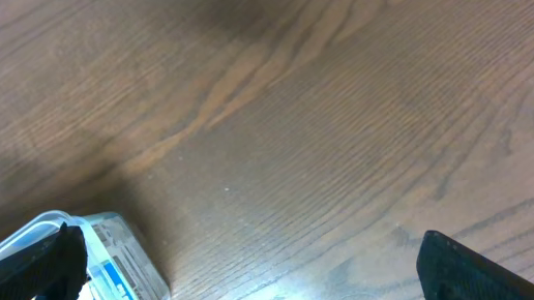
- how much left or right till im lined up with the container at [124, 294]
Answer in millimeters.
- About 104mm left, I think.
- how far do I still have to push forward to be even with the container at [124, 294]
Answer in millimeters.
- 121mm forward.
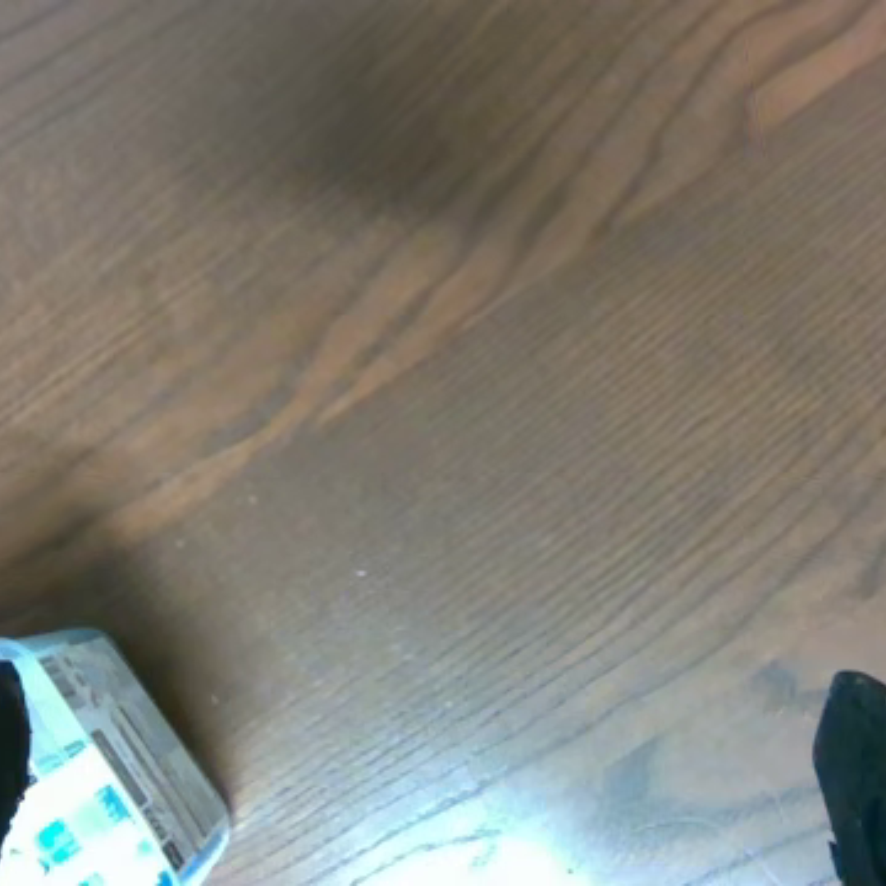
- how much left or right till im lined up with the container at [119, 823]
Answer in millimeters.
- About 105mm left, I think.
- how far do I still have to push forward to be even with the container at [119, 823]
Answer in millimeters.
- 122mm forward.
